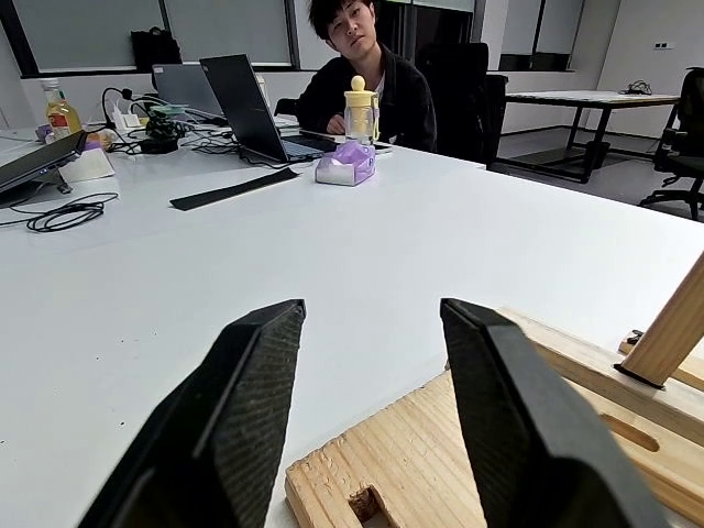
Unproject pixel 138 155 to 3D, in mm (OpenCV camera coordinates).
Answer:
(-618, -357, 919)

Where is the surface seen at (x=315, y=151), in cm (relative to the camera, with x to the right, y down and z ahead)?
(-13.0, -36.7, 91.0)

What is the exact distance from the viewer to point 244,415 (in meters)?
0.062

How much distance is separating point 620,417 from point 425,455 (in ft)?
0.405

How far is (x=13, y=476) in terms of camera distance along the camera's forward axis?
18.9 centimetres

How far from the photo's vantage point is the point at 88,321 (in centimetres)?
31.2

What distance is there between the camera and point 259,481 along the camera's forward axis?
0.068 metres

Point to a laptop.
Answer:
(248,105)

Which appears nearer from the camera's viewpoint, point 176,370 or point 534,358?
point 534,358

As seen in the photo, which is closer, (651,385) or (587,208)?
(651,385)

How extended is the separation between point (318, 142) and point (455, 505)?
40.75 inches

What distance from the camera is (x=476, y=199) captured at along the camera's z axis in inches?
23.68

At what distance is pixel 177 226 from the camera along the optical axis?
1.654 ft

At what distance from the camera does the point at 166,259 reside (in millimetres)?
417

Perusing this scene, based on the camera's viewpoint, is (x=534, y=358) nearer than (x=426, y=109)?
Yes

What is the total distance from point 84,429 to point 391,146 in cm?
97.9

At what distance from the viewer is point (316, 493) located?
16.4 centimetres

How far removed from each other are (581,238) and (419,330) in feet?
1.030
